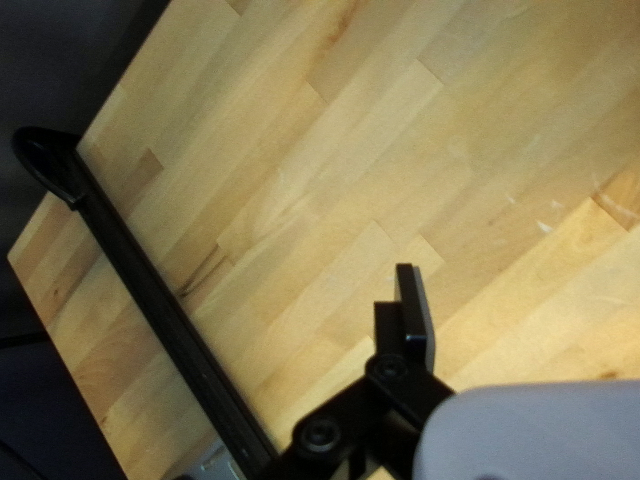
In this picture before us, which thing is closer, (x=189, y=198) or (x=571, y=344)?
(x=571, y=344)

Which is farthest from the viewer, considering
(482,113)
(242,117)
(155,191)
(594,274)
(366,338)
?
(155,191)

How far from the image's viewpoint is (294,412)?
1.143ft

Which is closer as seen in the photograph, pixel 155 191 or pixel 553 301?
pixel 553 301

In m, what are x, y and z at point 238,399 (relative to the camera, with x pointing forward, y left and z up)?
(0.367, 0.063, -0.125)

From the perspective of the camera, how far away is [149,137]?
42.5 cm

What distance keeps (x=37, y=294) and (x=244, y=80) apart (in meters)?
0.317

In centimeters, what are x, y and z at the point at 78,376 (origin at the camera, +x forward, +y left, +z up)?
(46.5, 23.1, -13.2)

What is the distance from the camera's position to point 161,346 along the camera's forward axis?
1.360ft

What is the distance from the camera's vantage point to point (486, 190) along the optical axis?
283 mm

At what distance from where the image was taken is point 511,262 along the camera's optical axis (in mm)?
274

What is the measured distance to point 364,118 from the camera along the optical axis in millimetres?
324

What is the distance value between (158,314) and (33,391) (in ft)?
1.781

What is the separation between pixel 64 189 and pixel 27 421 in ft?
1.672

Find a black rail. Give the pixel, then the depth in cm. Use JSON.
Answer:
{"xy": [155, 302], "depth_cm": 39.2}

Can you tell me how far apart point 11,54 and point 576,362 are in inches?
23.52

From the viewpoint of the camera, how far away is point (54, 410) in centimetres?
78.7

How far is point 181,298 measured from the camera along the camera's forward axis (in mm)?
404
